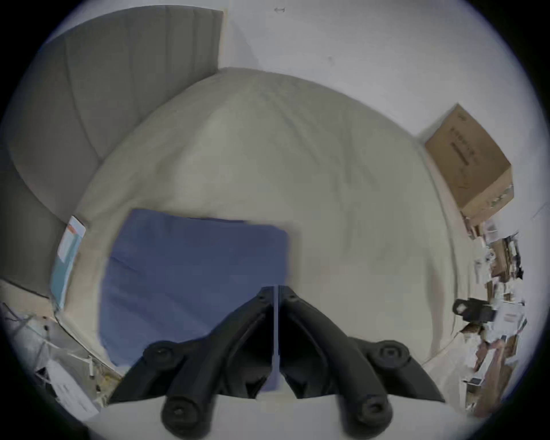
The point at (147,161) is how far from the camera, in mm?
About 221 mm.

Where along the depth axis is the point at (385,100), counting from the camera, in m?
About 0.663 m.

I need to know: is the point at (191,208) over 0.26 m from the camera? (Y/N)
N.

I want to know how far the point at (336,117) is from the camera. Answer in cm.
About 48.1 cm.

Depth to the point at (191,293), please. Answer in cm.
About 16.0 cm.

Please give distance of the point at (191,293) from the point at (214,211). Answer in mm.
About 112 mm.

